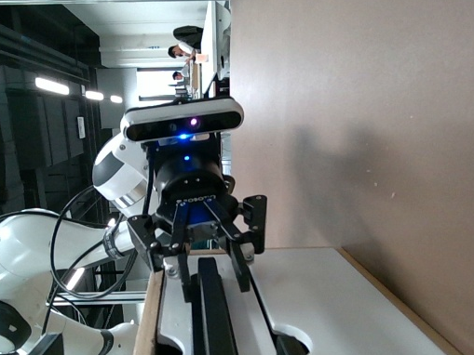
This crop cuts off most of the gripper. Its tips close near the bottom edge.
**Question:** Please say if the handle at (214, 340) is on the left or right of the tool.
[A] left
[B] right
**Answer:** [B]

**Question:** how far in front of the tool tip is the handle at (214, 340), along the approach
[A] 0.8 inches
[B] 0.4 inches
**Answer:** [B]

